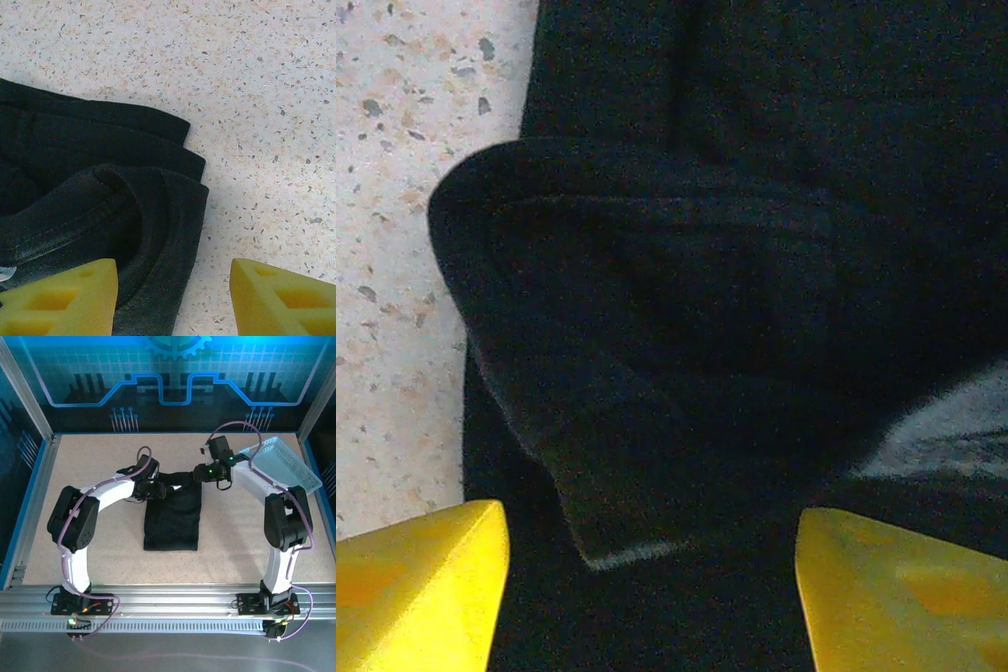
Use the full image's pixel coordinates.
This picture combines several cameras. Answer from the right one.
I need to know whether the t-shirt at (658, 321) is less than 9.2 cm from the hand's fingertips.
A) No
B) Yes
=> B) Yes
